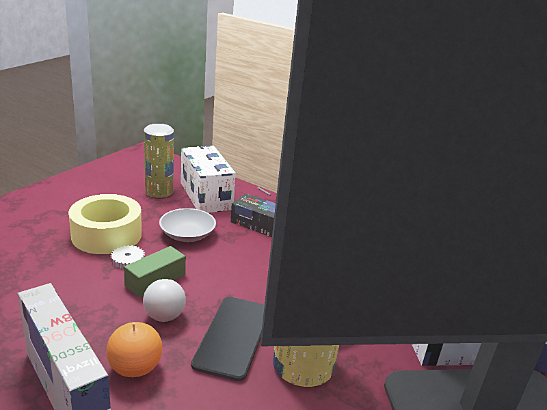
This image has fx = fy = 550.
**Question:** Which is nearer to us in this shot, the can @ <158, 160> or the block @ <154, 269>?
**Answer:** The block.

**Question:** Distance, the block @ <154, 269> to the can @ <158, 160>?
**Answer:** 0.278 m.

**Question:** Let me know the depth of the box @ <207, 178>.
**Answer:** 0.977 m.

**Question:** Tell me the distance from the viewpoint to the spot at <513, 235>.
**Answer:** 0.498 m.

